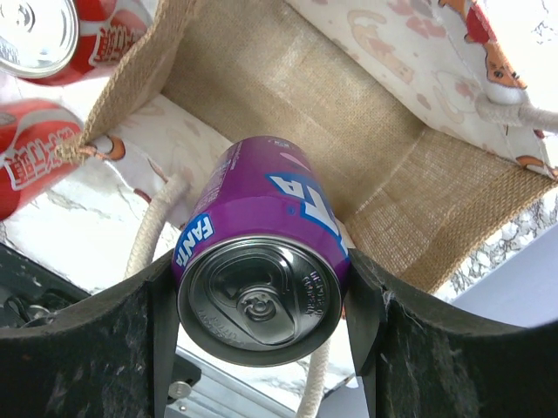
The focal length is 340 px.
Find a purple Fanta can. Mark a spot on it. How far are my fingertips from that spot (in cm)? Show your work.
Where the fingertips would meet: at (264, 252), depth ≈ 14.9 cm
Purple Fanta can: at (260, 260), depth ≈ 10.9 cm
Ahead = object depth - fingertip depth = 10.9 - 14.9 = -4.0 cm
Right of the fingertips ≈ 0.0 cm
Down from the fingertips ≈ -0.2 cm
Straight-line distance = √(ahead² + right² + down²) = √((-4.0)² + 0.0² + (-0.2)²) = 4.0 cm
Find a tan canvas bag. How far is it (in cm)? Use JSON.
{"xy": [417, 195], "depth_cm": 26.2}
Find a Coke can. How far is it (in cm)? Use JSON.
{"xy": [36, 125], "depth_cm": 22.9}
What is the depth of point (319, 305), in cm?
11.7
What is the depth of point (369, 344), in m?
0.101
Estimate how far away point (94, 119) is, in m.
0.140
